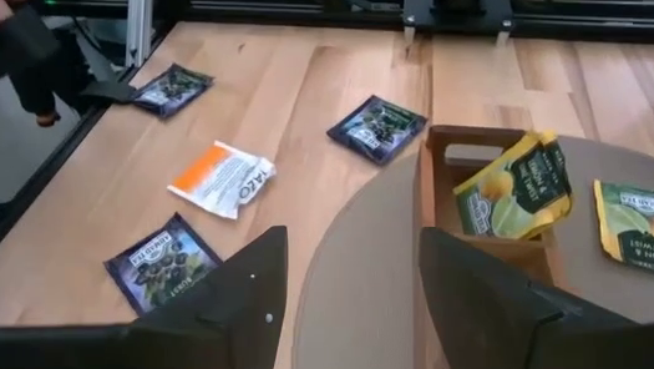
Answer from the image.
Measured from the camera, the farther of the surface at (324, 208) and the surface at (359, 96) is the surface at (359, 96).
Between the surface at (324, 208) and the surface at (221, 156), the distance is 111 millimeters.
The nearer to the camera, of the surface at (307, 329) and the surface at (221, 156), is the surface at (307, 329).
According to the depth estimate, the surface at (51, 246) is 312 millimeters from the camera.
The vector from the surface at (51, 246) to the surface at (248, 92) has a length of 229 millimeters.
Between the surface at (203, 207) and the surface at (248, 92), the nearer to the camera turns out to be the surface at (203, 207).
